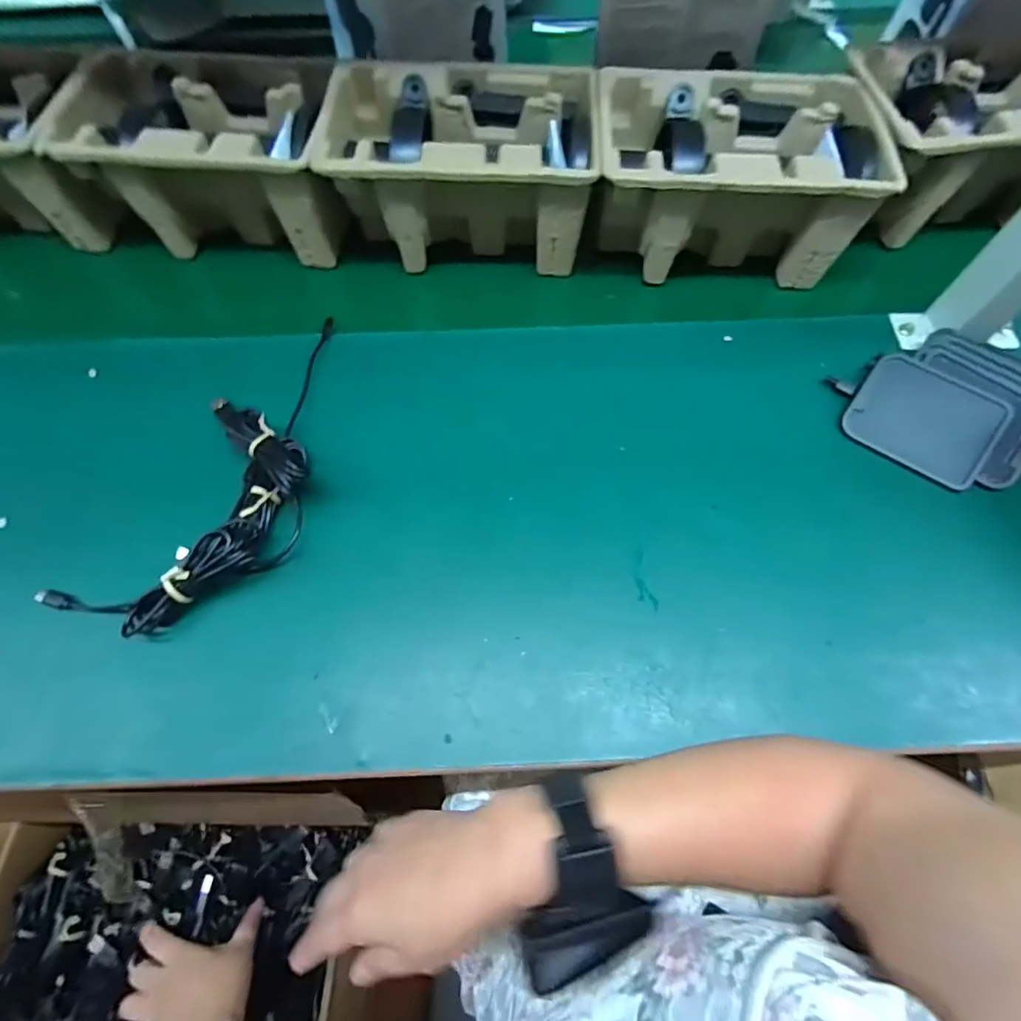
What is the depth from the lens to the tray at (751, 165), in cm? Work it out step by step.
Edge pixels: (602, 179), (906, 179)
Actual size across the line of sight ≈ 26.6 cm
Apparent size = 906 - 602 = 304 px
Focal length ≈ 530 px
Depth = focal length · actual size / apparent size = 530 · 26.6 / 304 = 46.4 cm
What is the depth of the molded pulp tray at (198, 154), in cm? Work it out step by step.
Edge pixels: (38, 148), (310, 148)
Actual size across the line of sight ≈ 24.7 cm
Apparent size = 310 - 38 = 272 px
Depth = focal length · actual size / apparent size = 530 · 24.7 / 272 = 48.1 cm
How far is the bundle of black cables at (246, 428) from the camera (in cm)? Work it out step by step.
Edge pixels: (331, 317), (58, 609)
Actual size across the line of sight ≈ 29.1 cm
Apparent size = √((331 - 58)² + (609 - 317)²) = 400 px
Depth = focal length · actual size / apparent size = 530 · 29.1 / 400 = 38.6 cm
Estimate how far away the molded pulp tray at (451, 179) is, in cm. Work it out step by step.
Edge pixels: (309, 164), (598, 164)
Actual size across the line of sight ≈ 25.7 cm
Apparent size = 598 - 309 = 289 px
Depth = focal length · actual size / apparent size = 530 · 25.7 / 289 = 47.1 cm
